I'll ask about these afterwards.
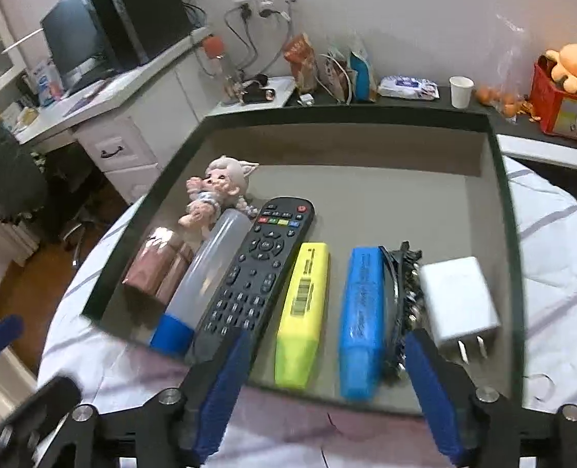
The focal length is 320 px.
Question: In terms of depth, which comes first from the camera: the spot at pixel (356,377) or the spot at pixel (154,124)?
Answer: spot at pixel (356,377)

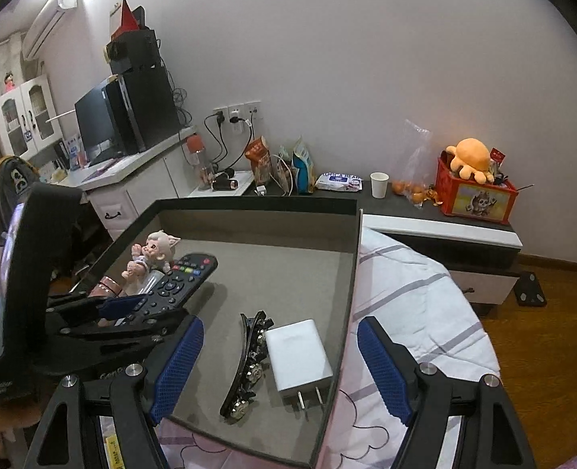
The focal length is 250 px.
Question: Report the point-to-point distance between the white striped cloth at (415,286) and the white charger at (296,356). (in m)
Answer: 0.136

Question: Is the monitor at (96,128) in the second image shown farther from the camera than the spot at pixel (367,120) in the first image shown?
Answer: Yes.

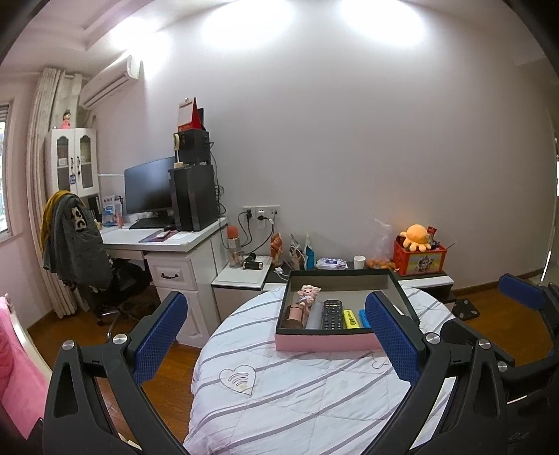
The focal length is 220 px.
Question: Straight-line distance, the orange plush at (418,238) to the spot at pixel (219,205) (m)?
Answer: 1.313

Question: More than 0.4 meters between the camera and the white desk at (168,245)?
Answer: Yes.

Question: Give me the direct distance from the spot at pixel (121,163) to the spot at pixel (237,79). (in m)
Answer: 1.258

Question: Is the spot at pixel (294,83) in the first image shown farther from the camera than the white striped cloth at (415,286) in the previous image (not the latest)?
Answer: Yes.

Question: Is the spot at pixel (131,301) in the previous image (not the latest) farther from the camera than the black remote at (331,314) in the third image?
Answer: No.

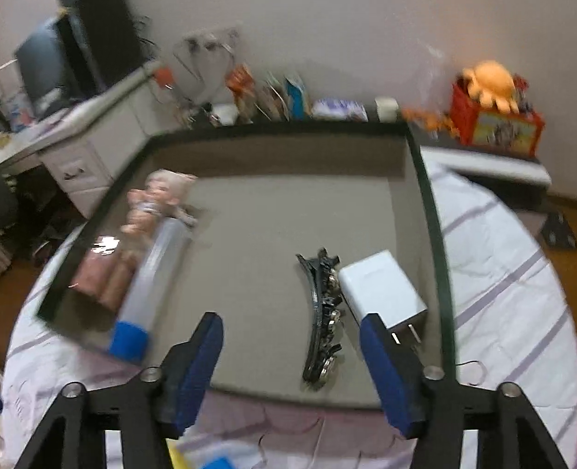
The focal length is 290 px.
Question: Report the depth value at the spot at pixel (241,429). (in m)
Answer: 0.145

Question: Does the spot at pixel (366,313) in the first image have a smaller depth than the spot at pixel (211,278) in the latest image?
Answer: Yes.

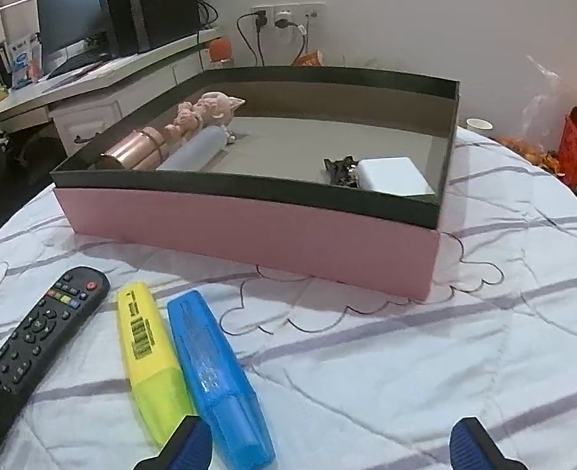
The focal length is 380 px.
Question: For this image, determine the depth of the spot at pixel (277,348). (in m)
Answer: 0.177

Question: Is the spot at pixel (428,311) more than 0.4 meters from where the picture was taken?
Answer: No.

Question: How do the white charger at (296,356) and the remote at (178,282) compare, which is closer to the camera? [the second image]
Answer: white charger

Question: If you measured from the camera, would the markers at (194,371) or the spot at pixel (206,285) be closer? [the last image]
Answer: markers at (194,371)

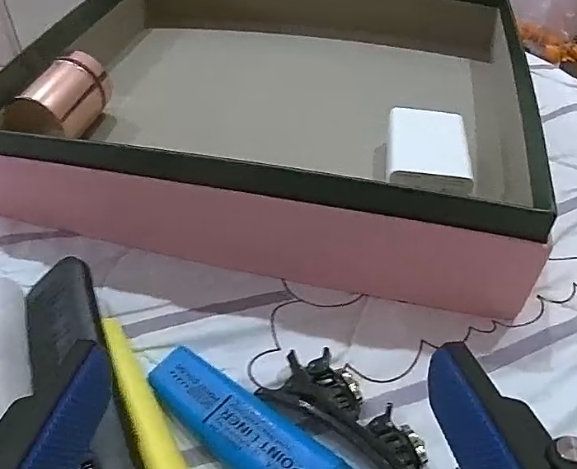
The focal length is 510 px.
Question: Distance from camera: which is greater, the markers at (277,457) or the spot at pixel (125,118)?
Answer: spot at pixel (125,118)

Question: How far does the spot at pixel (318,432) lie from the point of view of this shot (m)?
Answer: 0.168

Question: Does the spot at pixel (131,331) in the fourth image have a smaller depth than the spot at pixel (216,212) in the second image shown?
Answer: Yes.

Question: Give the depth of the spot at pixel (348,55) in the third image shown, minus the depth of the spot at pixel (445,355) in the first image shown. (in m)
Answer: 0.863

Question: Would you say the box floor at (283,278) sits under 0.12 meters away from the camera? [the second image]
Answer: No.

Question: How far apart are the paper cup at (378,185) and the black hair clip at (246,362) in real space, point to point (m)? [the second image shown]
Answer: 0.889

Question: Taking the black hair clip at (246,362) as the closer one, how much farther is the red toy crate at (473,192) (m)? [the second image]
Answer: 0.552

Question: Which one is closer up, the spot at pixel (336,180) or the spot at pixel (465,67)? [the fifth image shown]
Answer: spot at pixel (336,180)

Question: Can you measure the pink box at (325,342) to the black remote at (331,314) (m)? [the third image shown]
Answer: 0.096

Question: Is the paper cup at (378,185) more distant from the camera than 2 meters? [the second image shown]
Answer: No.

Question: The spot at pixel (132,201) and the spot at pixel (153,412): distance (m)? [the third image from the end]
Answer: 0.222

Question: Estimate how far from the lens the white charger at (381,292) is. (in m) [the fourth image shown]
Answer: 0.166

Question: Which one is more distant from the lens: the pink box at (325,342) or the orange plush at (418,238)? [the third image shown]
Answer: orange plush

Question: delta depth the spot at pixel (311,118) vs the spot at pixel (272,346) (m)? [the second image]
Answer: 0.809

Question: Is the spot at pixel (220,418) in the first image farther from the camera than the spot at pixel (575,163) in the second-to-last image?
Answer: No.

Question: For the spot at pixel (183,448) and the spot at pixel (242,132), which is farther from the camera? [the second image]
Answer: spot at pixel (242,132)

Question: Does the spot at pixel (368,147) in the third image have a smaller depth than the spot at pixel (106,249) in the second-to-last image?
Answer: No.

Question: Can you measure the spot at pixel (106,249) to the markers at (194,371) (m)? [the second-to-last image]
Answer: 0.145

